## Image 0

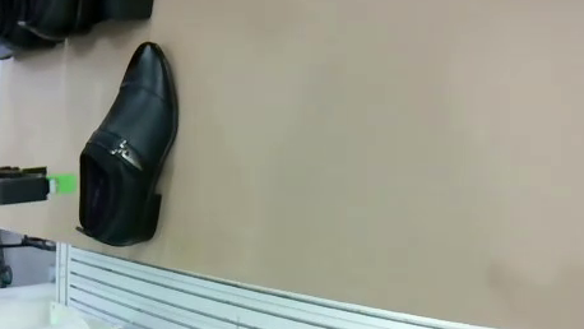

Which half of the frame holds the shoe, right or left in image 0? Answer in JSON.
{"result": "left"}
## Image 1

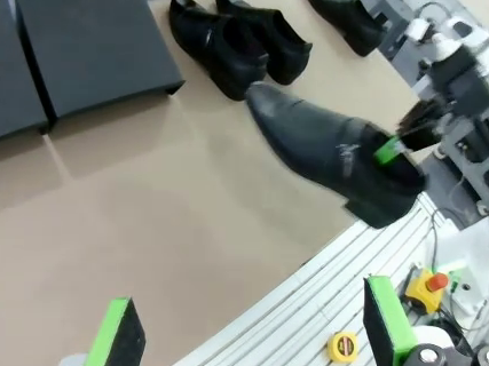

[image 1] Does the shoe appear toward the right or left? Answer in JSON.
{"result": "right"}
